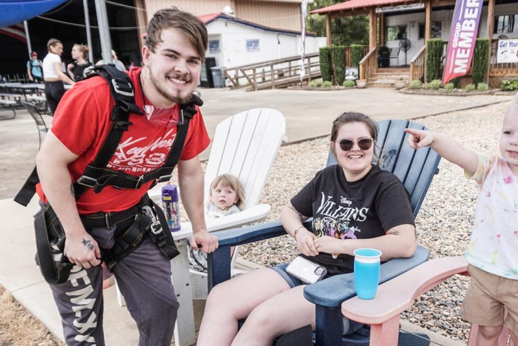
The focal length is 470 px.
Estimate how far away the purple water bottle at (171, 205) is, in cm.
238.7
